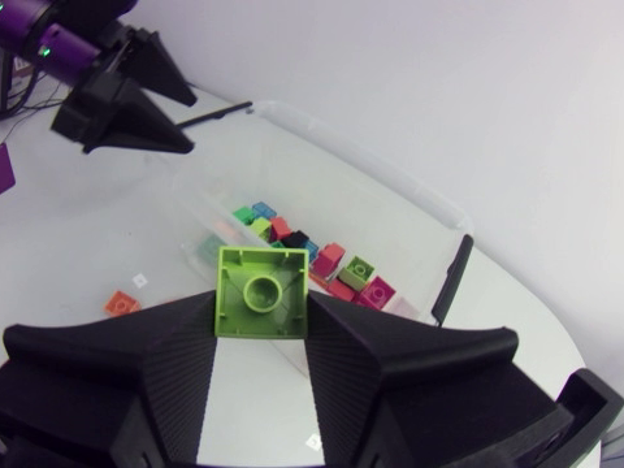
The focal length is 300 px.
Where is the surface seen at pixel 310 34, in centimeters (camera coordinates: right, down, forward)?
(1.1, -39.6, 49.5)

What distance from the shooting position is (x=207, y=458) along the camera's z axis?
0.700ft

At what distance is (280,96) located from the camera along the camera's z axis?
0.625 meters

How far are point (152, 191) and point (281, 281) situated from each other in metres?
0.413

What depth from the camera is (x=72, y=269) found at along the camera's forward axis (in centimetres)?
29.6

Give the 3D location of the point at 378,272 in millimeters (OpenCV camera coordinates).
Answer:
(84, 48, 362)

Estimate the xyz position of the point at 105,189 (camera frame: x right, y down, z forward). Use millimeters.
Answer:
(-342, -73, 404)

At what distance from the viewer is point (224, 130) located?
0.301 m

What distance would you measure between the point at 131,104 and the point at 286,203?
265 millimetres

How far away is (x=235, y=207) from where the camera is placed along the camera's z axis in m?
0.399

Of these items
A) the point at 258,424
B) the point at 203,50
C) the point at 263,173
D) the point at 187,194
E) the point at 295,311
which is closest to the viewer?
the point at 295,311

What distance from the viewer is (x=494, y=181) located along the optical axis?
46.1cm

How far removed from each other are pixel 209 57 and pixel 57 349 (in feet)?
2.726

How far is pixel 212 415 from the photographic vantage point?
246 millimetres

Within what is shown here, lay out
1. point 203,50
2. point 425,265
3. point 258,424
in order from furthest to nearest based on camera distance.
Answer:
1. point 203,50
2. point 425,265
3. point 258,424

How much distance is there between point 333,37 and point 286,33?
11.3 cm

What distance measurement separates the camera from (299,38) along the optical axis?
51.1 cm

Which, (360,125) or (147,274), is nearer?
(147,274)

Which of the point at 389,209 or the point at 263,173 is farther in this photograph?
the point at 263,173

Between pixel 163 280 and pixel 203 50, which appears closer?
pixel 163 280

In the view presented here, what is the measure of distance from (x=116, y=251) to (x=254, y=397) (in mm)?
262

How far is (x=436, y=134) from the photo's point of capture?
1.587 ft

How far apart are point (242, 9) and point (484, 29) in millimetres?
519
